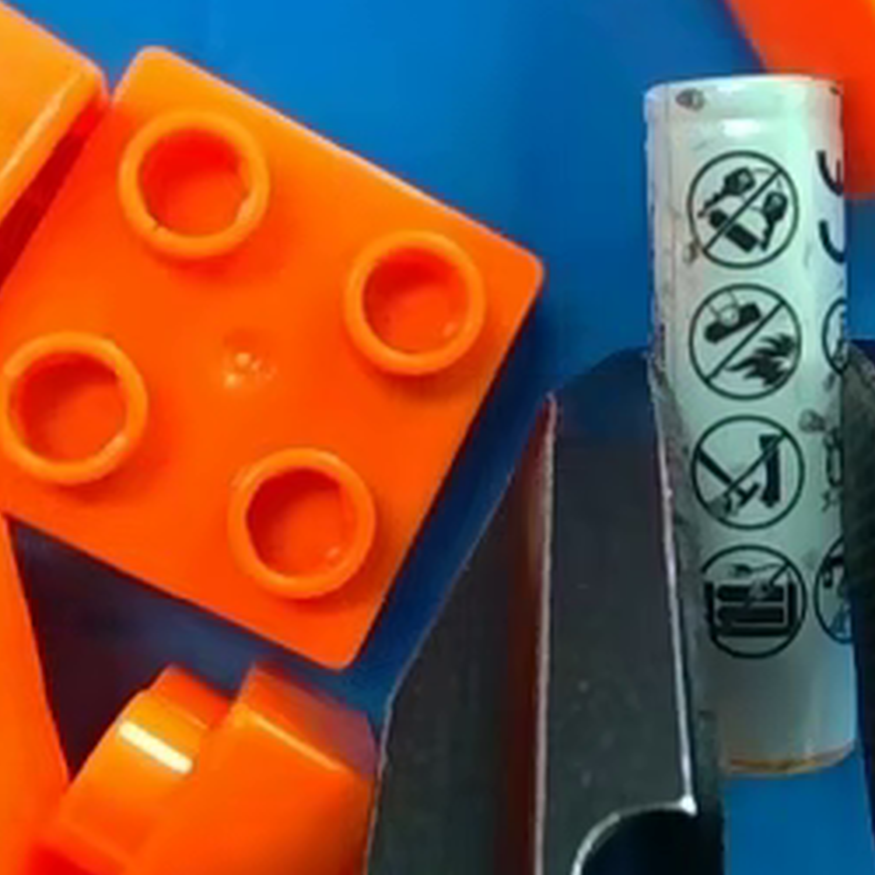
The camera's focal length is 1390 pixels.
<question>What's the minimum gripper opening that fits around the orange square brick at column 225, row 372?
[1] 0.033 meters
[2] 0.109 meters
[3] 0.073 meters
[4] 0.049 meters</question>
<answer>1</answer>
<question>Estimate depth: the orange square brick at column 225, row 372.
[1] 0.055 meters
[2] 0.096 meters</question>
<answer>2</answer>
